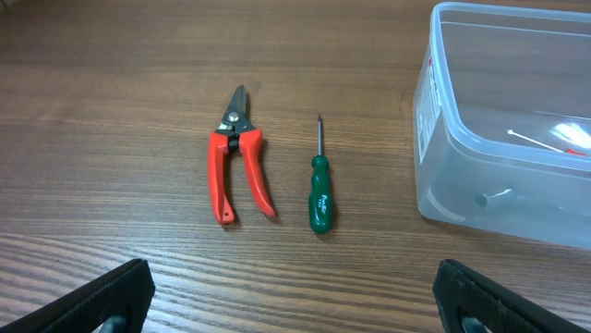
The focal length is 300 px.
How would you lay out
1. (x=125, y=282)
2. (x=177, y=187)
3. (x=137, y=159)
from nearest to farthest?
(x=125, y=282)
(x=177, y=187)
(x=137, y=159)

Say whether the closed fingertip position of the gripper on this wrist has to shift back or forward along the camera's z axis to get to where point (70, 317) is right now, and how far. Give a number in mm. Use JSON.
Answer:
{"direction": "back", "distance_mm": 33}

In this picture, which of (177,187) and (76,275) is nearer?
(76,275)

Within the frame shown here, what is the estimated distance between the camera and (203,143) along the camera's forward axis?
298 mm

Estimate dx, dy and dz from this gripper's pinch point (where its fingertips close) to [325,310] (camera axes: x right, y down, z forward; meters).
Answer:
(0.021, 0.062, 0.104)

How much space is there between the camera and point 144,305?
9.1cm

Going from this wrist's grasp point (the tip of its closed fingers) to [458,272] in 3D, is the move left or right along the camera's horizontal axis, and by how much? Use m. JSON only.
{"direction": "right", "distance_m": 0.046}

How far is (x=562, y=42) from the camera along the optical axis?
0.873ft

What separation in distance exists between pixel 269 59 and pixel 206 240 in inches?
10.22

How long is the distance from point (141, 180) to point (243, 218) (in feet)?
0.339

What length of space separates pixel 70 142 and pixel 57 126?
0.116 ft

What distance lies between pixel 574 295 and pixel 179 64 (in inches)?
17.70

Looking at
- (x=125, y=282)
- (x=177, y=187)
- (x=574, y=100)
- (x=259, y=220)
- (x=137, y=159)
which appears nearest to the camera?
(x=125, y=282)

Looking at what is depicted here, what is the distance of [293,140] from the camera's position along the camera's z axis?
0.300 m

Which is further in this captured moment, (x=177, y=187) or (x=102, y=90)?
(x=102, y=90)

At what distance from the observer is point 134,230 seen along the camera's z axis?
0.777 feet

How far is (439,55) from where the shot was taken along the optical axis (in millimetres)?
214

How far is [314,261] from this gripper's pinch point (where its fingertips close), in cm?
13.1

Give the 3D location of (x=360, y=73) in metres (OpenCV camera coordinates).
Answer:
(0.080, -0.117, 0.373)

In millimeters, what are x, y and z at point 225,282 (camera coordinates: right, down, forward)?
(-50, 81, 211)

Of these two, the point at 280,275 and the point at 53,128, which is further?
the point at 53,128

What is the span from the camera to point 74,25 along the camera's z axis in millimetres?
465

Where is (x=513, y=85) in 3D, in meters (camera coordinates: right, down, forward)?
(0.223, -0.084, 0.304)

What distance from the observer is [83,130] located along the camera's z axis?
310 mm

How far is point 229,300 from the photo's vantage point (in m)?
0.204

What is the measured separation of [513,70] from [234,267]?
0.319 meters

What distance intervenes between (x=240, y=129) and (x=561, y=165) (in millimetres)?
238
